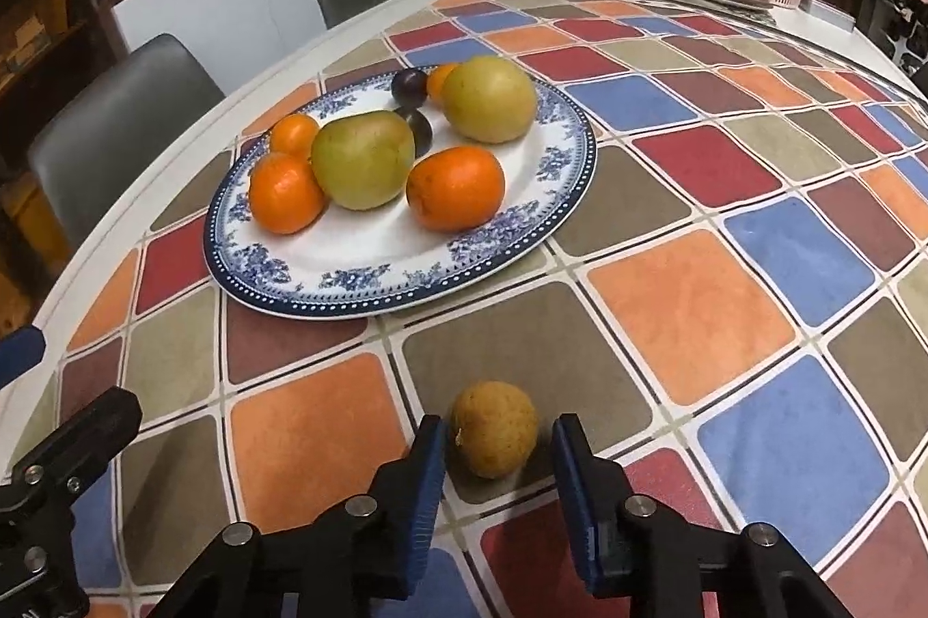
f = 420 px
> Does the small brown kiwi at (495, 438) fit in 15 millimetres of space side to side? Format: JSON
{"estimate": false}
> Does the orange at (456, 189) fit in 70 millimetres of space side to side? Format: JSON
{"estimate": true}
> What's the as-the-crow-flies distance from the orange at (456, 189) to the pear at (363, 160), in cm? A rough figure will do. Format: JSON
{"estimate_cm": 5}
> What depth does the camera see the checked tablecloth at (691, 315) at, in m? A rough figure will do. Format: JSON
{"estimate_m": 0.15}
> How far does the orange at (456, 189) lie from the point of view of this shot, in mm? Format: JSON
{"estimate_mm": 155}
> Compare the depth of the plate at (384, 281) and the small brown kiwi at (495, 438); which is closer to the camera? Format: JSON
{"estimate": "small brown kiwi"}
